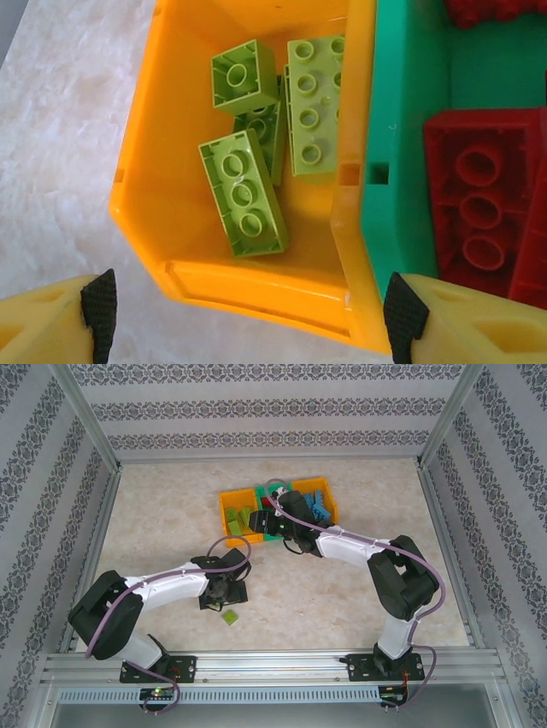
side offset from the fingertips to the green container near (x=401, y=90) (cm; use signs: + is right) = +5
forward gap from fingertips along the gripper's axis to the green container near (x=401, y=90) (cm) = 5
